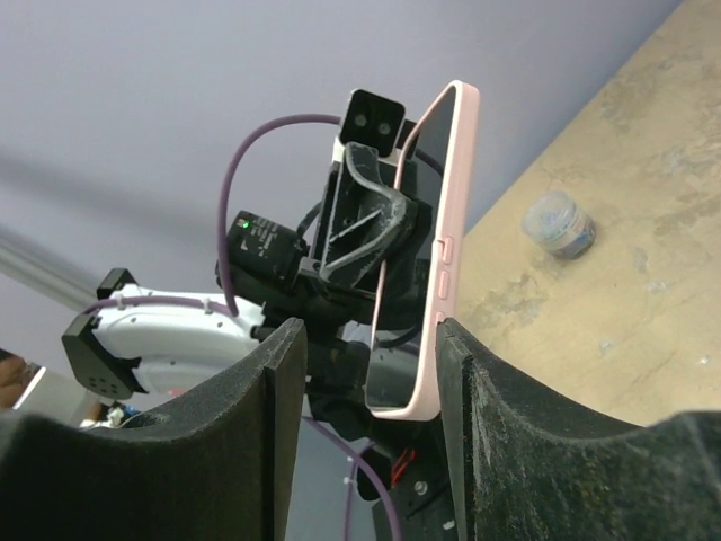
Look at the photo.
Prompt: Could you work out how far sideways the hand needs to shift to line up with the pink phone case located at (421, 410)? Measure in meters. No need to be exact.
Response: right: 0.02 meters

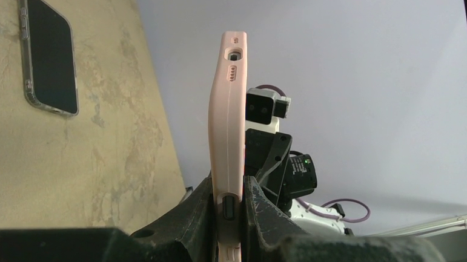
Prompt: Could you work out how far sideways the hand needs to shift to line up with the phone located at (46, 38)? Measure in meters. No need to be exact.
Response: left: 0.25 meters

